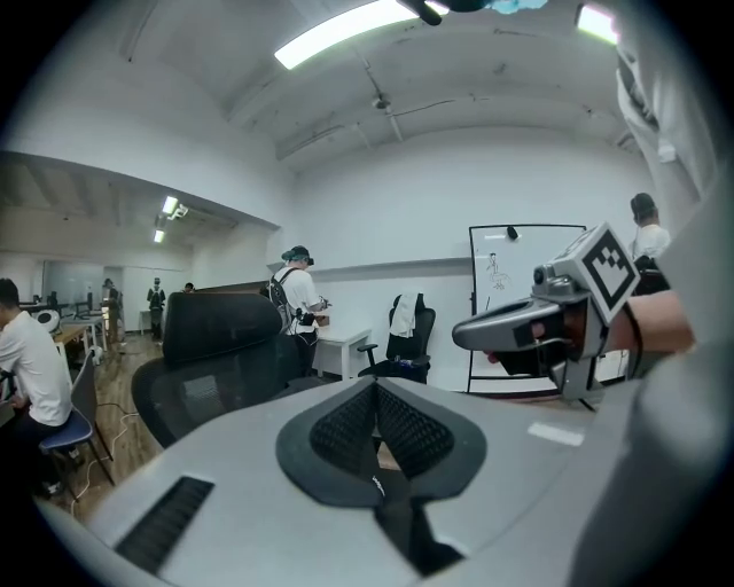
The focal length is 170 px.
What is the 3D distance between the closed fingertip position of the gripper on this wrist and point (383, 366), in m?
1.66

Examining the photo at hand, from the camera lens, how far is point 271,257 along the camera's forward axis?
7.386 feet

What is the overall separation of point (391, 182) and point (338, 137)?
3.162ft

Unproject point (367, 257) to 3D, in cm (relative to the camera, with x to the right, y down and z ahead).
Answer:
(-2.4, -38.7, 188.9)

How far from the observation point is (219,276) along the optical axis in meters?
3.25

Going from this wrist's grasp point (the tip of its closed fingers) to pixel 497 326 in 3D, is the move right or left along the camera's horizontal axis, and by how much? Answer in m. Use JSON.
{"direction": "right", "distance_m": 0.110}

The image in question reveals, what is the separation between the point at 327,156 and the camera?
208.0 cm

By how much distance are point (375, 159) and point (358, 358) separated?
2.50 meters

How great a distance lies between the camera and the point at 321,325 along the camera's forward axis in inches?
84.93

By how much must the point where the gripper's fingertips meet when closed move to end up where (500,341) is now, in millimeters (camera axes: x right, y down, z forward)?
(112, -8, 24)

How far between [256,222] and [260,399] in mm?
2391

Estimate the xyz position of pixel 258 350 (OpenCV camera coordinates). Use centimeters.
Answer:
(-34.2, 17.9, 46.6)

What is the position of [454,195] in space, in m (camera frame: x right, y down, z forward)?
(0.868, -0.992, 1.533)

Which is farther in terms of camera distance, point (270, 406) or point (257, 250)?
point (257, 250)

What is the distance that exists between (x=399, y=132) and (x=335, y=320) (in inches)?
96.82

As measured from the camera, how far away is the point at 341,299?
2.17 metres

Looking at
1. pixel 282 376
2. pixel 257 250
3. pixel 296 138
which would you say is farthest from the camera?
pixel 257 250

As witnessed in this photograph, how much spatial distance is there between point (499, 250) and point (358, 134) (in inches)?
82.37

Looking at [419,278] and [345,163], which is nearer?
[419,278]

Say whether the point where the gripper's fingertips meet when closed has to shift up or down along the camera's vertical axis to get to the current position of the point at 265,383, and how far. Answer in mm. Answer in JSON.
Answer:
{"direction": "down", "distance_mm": 216}

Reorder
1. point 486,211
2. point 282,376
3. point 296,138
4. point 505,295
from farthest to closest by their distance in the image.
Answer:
1. point 296,138
2. point 486,211
3. point 505,295
4. point 282,376

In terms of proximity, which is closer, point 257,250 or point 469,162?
point 469,162

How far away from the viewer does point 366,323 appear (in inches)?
80.29

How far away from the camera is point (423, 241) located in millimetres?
1659

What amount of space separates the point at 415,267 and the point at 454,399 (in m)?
1.83

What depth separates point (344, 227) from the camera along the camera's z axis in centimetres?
200.7

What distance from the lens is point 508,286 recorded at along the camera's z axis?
124.6cm
